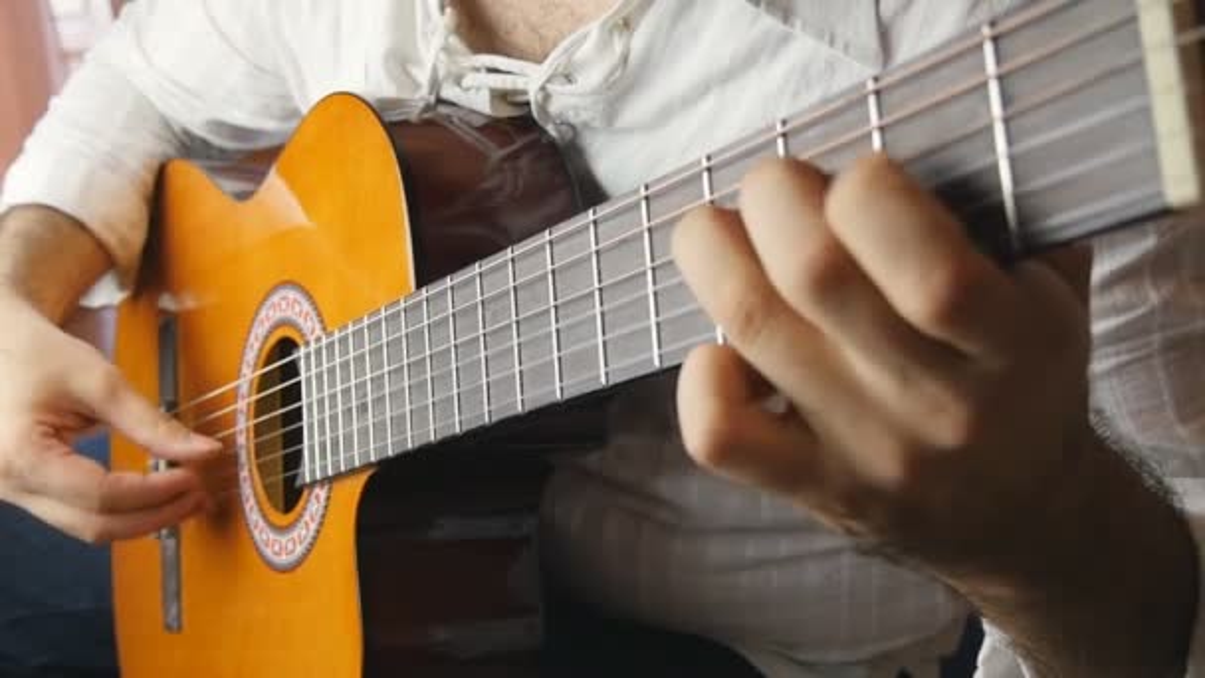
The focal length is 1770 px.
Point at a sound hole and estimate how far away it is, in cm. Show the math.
Location: (280, 427)
Endpoints: (280, 339), (280, 510)
Size in the image = 510 - 339 = 171 px
True size ≈ 8.6 cm
Depth = focal length · true size / size in the image = 1770 · 8.6 / 171 = 89.0 cm
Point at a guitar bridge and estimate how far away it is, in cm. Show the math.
Location: (159, 466)
Endpoints: (167, 316), (171, 629)
Size in the image = √((171 - 167)² + (629 - 316)²) = 313 px
True size ≈ 17.9 cm
Depth = focal length · true size / size in the image = 1770 · 17.9 / 313 = 101.2 cm
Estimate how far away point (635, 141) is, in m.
0.813
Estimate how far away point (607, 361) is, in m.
0.606
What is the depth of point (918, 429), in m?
0.505
